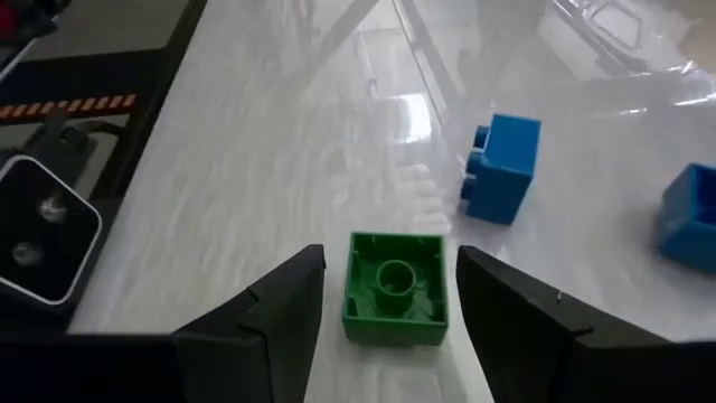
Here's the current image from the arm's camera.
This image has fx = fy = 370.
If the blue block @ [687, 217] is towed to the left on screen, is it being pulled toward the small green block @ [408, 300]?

Yes.

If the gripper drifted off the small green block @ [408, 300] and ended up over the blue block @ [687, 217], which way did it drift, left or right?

Right.

